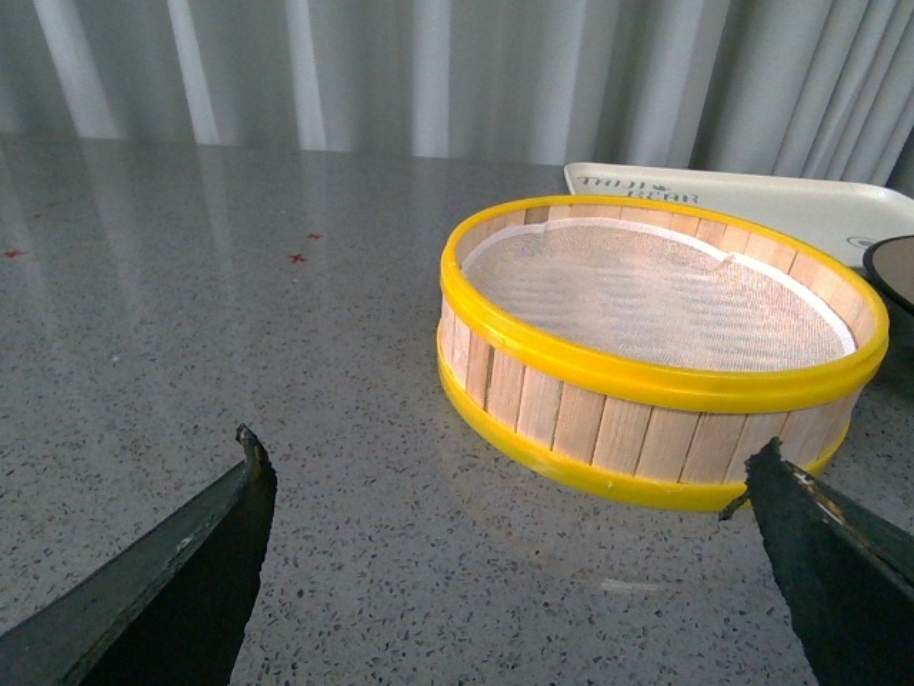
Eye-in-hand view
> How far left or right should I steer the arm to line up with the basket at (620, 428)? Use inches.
right by 2.2
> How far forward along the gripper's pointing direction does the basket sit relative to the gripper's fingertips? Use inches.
4.0
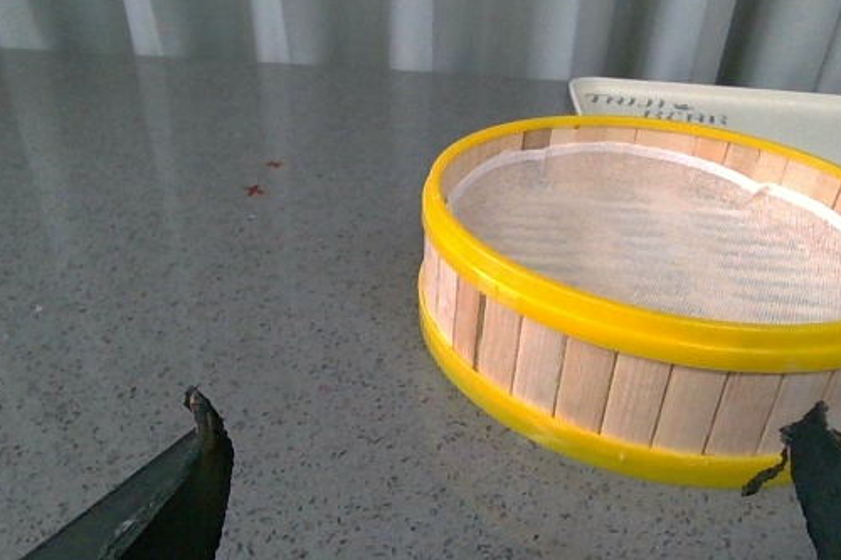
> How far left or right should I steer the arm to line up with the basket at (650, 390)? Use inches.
right by 2.3
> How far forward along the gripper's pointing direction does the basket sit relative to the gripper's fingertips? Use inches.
3.9
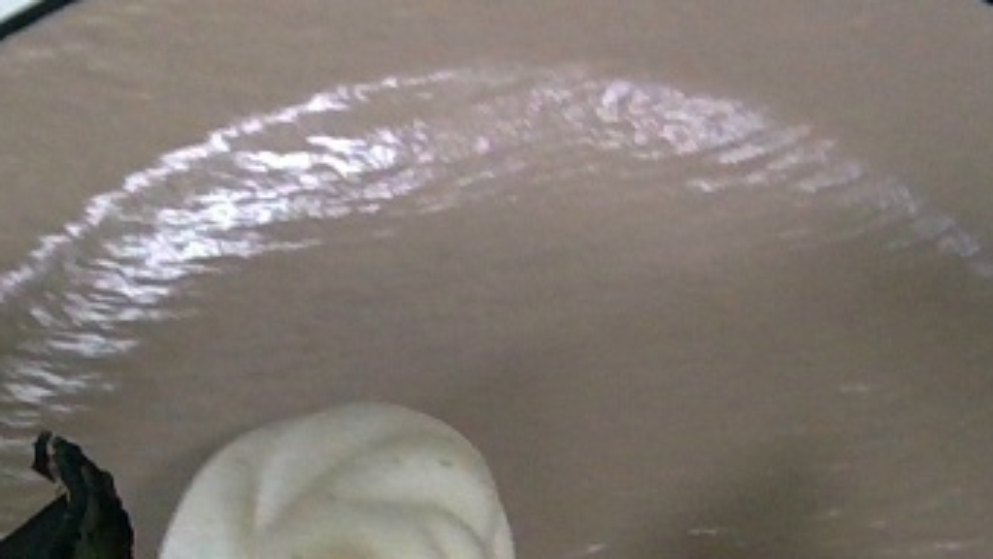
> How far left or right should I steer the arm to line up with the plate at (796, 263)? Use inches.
right by 1.4
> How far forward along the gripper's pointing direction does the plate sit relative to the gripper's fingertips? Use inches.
2.7
